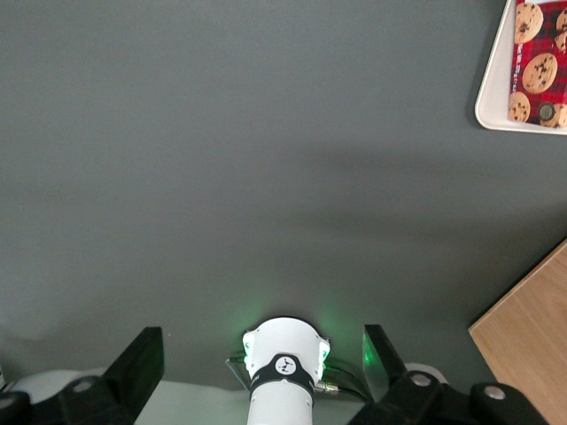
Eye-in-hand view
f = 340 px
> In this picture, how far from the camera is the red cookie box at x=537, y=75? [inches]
~17.6 in
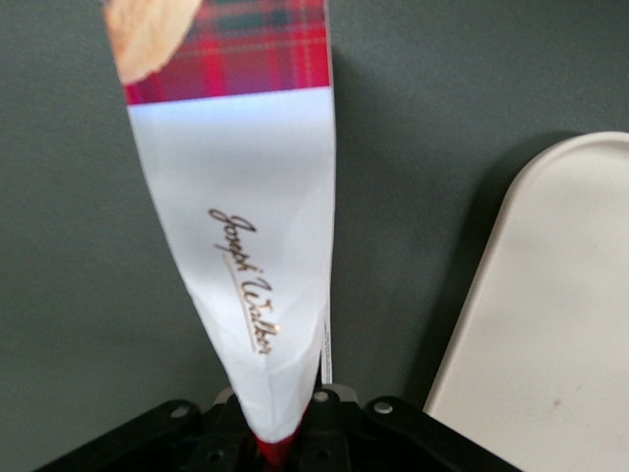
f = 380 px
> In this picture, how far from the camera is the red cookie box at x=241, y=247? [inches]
~3.2 in
